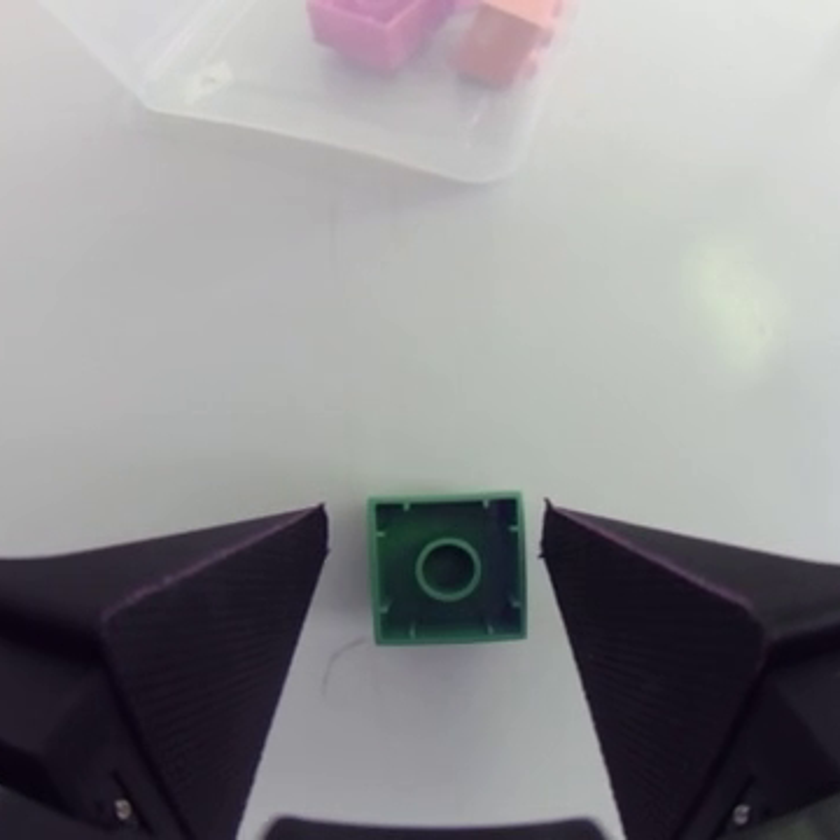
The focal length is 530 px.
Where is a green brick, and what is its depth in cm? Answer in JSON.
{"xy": [446, 544], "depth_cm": 10.5}
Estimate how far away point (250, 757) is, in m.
0.07
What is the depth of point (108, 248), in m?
0.14
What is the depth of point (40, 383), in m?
0.14
